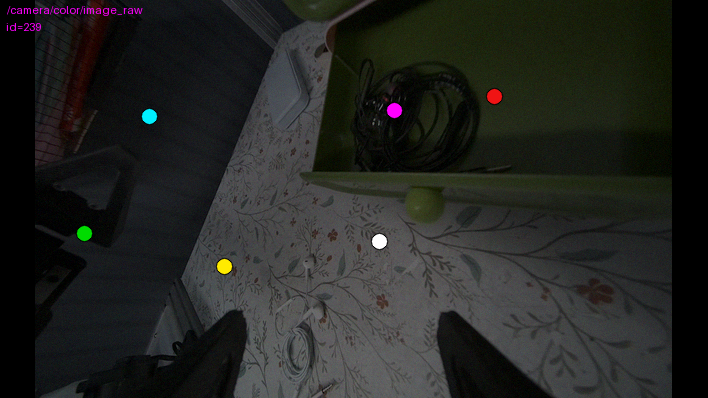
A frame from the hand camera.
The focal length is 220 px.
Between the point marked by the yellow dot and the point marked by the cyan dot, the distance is 0.379 meters.
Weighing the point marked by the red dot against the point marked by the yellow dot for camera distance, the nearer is the point marked by the red dot.
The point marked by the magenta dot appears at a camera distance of 0.184 meters.
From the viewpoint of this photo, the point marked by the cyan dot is 0.527 meters away.
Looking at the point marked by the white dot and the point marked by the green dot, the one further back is the point marked by the white dot.
